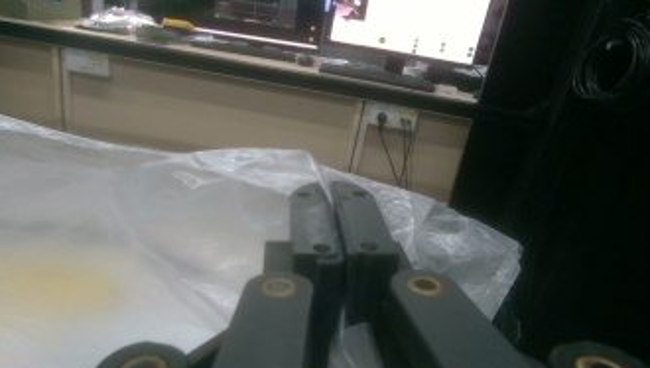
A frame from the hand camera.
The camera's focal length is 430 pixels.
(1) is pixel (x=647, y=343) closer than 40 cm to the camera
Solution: no
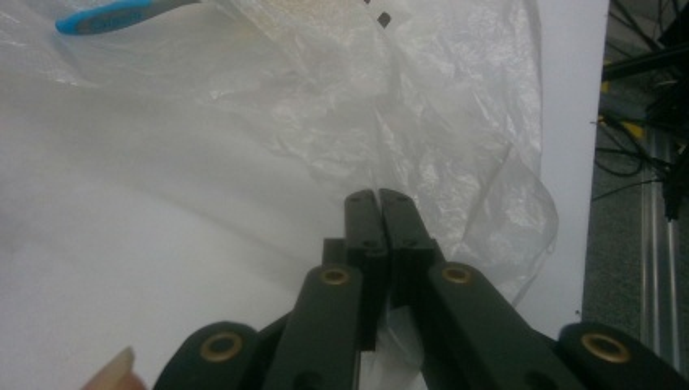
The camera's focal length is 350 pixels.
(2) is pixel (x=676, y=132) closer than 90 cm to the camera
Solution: no
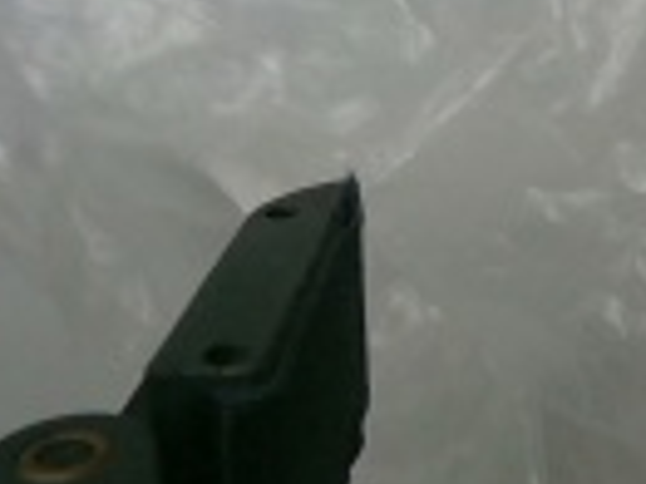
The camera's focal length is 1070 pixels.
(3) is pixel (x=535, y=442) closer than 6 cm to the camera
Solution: no
